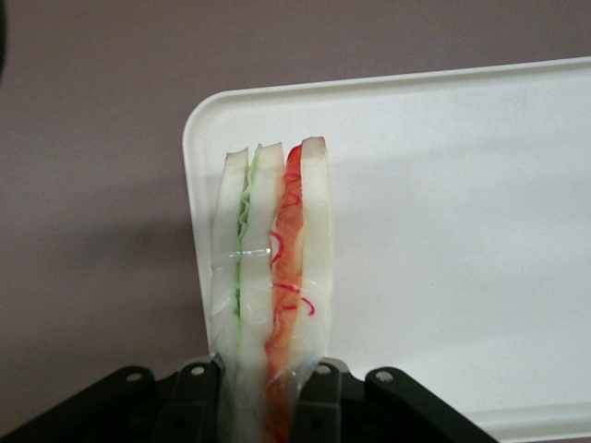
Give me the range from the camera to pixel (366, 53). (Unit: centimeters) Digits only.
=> 24.1
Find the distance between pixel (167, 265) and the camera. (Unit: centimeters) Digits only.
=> 25.7
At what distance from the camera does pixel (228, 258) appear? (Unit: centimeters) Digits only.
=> 13.2
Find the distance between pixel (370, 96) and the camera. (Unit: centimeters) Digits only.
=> 24.3
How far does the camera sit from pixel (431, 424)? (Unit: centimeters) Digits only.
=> 8.4
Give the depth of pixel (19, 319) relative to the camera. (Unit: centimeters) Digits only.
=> 26.1
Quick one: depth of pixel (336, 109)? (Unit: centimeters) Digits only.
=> 24.4
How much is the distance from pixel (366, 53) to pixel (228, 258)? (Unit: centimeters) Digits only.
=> 18.3
